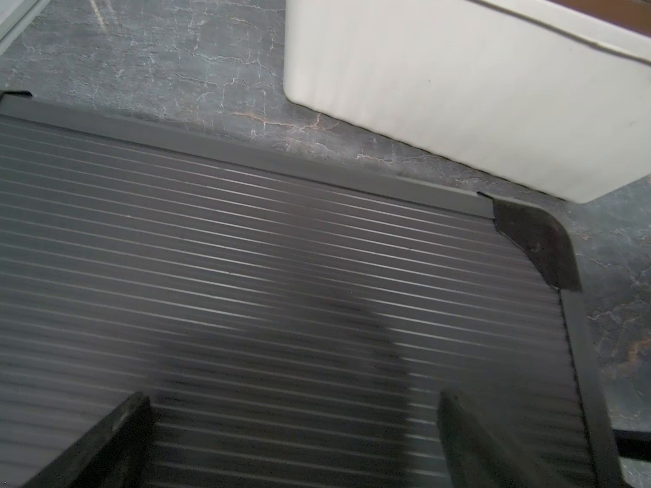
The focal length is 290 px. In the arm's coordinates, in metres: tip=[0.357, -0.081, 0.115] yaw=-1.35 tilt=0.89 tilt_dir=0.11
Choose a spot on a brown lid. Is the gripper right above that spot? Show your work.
Brown lid: pixel (639, 19)
Going straight down, the gripper lands at: (291, 408)
Gap right in the picture ≈ 0.172 m
Gap up in the picture ≈ 0.165 m
Picture right, in the arm's axes = (cos(yaw), sin(yaw)) = (cos(-1.35), sin(-1.35)) = (0.219, -0.976)
Picture up, in the arm's axes = (-sin(yaw), cos(yaw)) = (0.976, 0.219)
Move = gap right × picture right + gap up × picture up = 0.172 × (0.219, -0.976) + 0.165 × (0.976, 0.219) = (0.199, -0.132) m
Goal = tip + move = (0.357, -0.081) + (0.199, -0.132) = (0.556, -0.213) m
Length of the move = √(0.199² + (-0.132)²) = 0.239 m
Lined up (within 0.02 m)? 0.239 ≥ 0.02, so no
